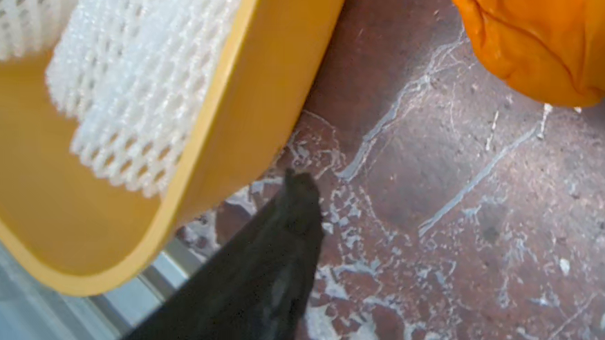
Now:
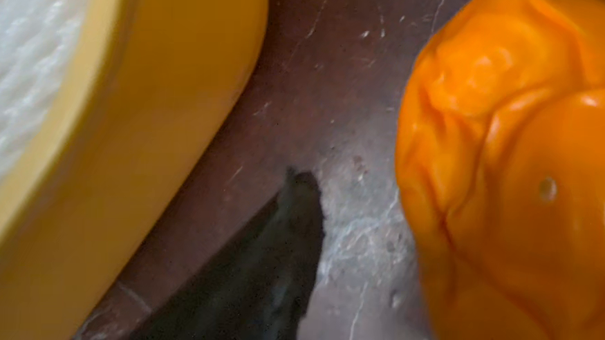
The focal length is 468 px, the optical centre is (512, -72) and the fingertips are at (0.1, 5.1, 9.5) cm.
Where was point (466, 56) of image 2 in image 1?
out of view
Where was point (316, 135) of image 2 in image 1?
out of view
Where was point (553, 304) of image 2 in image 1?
[543, 28]
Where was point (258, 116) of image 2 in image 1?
out of view
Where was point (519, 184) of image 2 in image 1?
out of view
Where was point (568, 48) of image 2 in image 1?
out of view
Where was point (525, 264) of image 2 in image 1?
[522, 9]
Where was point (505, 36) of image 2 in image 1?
out of view
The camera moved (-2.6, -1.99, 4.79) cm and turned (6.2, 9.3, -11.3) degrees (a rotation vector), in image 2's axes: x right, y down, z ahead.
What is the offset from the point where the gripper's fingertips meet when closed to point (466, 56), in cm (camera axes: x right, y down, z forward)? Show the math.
Match in image 1: out of view, so can't triangulate
Depth: about 8.3 cm
Right of the camera: about -0.8 cm
Down from the camera: about 2.1 cm
From the fingertips = (right, down, depth) - fingertips = (-0.8, 2.1, 8.3) - (0.1, 5.1, 9.5) = (-0.9, -3.0, -1.2) cm
If I closed now, would that point be between the fingertips? no
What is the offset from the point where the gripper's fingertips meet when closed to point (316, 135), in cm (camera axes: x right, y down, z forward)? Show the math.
Match in image 1: out of view, so can't triangulate
Depth: about 13.4 cm
Right of the camera: about -5.6 cm
Down from the camera: about 5.5 cm
From the fingertips = (right, down, depth) - fingertips = (-5.6, 5.5, 13.4) - (0.1, 5.1, 9.5) = (-5.7, 0.4, 3.9) cm
If I closed now, would that point be between the fingertips? no
